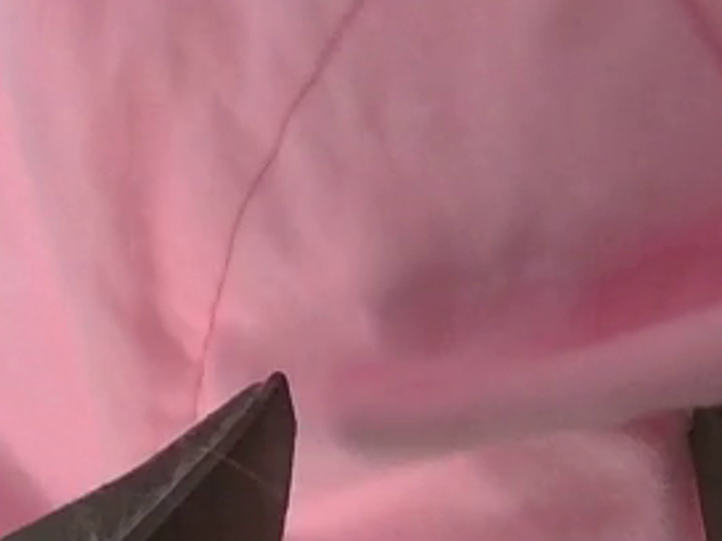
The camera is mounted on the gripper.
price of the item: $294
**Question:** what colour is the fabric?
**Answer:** pink

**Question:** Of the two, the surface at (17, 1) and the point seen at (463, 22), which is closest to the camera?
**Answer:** the point seen at (463, 22)

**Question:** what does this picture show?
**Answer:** a close-up of soft, wrinkled pink fabric with a seam running down it, and dark gripper tips poking in at the bottom left and right edge.

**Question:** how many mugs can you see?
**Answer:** none

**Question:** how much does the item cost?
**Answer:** the item costs $294.

